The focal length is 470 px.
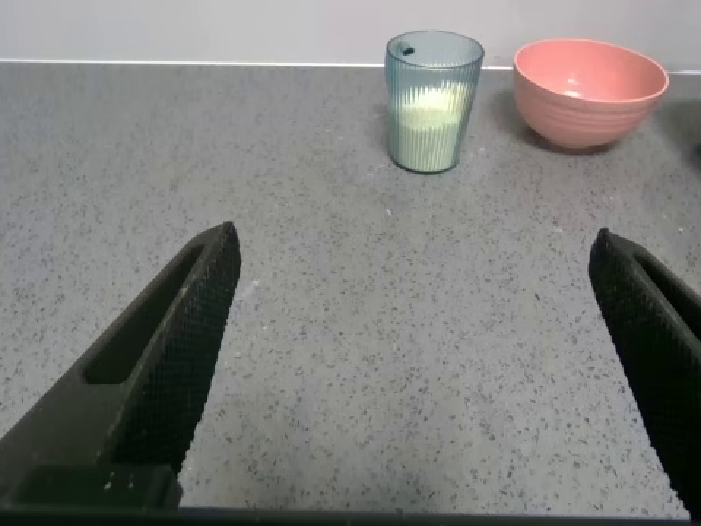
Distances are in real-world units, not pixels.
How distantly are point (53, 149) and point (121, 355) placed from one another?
0.52 m

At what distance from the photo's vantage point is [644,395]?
93 mm

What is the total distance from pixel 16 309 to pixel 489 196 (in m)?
0.39

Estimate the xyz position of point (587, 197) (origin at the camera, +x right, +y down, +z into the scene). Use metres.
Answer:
(0.220, -0.060, 0.425)

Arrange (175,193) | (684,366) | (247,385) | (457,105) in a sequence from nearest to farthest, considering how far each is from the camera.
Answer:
(684,366) < (247,385) < (457,105) < (175,193)

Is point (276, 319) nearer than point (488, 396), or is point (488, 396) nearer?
point (488, 396)

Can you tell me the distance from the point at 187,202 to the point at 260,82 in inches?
9.74

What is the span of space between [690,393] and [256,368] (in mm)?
263

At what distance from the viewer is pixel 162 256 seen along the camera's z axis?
1.260 ft

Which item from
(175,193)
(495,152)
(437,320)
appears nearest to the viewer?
(437,320)

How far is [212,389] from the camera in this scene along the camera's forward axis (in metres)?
0.30

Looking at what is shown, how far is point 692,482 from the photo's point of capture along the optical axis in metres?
0.08

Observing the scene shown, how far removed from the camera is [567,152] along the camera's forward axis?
477mm

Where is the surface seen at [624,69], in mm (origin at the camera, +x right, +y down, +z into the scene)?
(290, -205, 481)

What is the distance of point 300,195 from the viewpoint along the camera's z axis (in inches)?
17.21

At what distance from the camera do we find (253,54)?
2.094 ft

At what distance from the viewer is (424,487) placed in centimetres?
25.2

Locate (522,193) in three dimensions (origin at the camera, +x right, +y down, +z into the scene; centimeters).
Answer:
(16.0, -6.5, 43.1)

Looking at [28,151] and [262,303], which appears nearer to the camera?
[262,303]

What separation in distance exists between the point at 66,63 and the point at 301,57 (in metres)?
0.33

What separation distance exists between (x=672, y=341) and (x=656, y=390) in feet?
0.04

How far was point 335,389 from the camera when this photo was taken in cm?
29.6

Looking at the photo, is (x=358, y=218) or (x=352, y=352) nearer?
(x=352, y=352)
